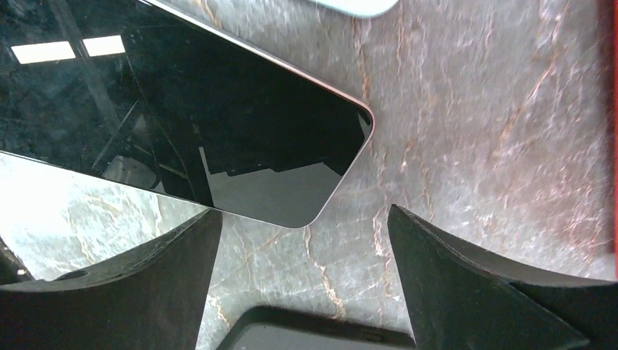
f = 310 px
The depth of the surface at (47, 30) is 97 millimeters.
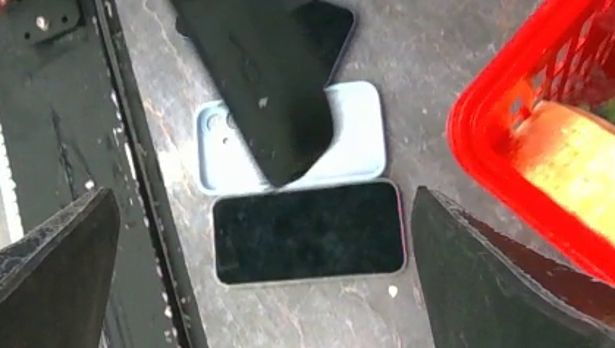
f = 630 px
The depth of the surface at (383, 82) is 496 millimeters.
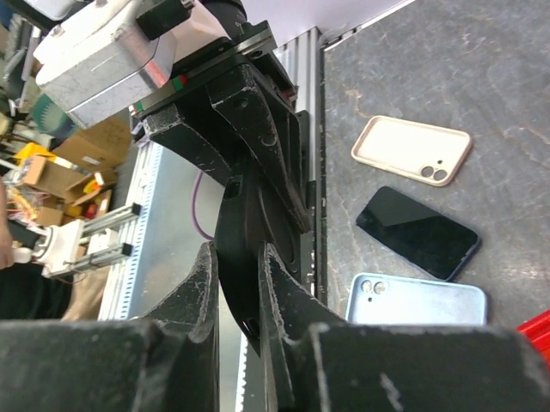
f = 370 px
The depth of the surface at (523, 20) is 502 millimeters.
